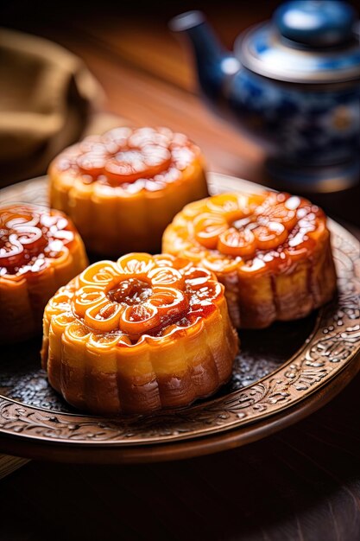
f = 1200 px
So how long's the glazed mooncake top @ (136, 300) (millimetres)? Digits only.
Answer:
66
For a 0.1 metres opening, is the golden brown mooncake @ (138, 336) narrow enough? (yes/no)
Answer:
yes
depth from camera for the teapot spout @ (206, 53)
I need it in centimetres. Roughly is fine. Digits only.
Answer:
61
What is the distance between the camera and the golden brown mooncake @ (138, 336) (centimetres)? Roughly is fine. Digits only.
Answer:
43
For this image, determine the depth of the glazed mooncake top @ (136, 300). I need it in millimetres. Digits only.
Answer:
448
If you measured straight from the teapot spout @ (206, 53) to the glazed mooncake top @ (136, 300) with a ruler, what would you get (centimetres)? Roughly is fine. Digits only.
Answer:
20
